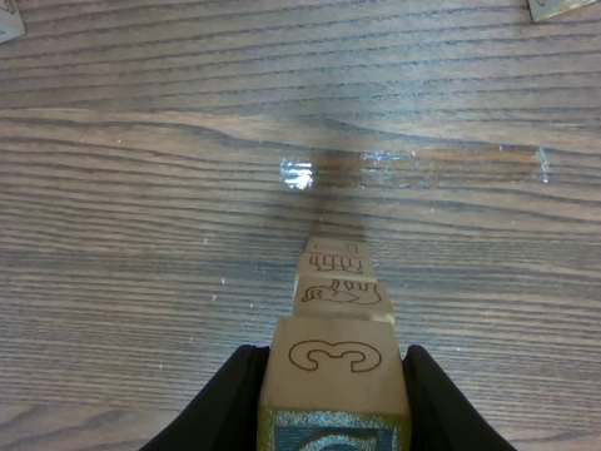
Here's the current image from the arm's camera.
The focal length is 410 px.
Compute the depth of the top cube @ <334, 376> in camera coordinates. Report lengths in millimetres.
82
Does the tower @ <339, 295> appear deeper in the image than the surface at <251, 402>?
Yes
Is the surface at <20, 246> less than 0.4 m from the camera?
Yes
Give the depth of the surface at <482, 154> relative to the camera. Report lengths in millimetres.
193
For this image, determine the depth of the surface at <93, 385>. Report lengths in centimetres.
23.2
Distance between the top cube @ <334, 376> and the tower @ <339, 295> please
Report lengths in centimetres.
4.7
